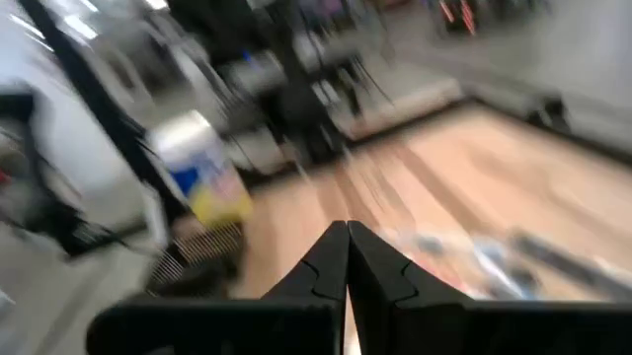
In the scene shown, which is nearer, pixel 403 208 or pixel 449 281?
pixel 449 281

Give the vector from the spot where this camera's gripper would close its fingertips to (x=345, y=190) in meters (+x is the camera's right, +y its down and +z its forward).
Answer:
(0.044, 0.005, 0.499)

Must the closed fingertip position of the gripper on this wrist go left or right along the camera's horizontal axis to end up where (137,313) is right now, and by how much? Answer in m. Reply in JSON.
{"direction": "left", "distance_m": 0.030}

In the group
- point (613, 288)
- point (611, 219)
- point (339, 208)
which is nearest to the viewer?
point (613, 288)

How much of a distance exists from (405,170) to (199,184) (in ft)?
1.219

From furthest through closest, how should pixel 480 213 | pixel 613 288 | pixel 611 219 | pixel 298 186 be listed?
pixel 298 186 → pixel 480 213 → pixel 611 219 → pixel 613 288

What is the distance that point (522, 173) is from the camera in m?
0.482

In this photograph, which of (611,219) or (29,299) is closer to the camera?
(611,219)

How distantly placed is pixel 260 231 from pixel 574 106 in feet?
8.394

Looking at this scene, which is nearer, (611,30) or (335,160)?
(335,160)

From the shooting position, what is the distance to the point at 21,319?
7.237 feet

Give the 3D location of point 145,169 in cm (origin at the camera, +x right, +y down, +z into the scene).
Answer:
(-35.4, -2.0, 66.3)

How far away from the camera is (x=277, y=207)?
638mm

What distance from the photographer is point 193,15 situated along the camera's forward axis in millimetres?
343

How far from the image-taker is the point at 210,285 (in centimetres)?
46.4

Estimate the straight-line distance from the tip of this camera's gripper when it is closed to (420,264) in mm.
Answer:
328

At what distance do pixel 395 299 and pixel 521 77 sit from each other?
3466 mm

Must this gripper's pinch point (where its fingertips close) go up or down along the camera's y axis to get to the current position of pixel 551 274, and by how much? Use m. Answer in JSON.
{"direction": "down", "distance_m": 0.082}

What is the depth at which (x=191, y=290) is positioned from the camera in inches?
18.35

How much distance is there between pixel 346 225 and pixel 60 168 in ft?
15.676

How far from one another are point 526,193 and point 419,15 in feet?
18.800

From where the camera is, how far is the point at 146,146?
65.4 centimetres

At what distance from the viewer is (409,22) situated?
17.429 feet

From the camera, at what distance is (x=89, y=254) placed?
73.4 cm

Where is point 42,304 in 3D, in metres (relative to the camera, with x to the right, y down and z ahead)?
(-1.948, 0.897, 2.268)

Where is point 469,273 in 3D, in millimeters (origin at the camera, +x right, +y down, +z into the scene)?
(176, 109, 367)

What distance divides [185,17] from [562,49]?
12.639 ft
